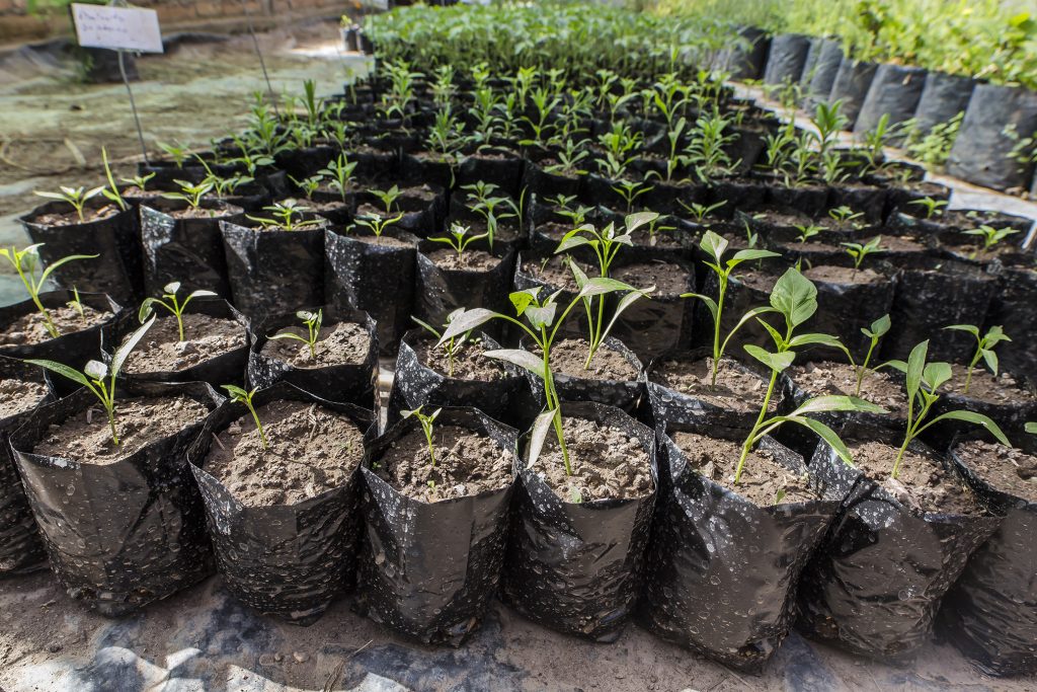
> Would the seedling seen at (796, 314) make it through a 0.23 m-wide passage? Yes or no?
yes
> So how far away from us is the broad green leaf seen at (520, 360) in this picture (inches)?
Somewhere near 22.8 in.
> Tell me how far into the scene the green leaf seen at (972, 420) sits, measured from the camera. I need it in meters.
Looks like 0.618 m.
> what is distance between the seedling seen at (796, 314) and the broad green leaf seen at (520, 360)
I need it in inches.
Roughly 8.8 in.
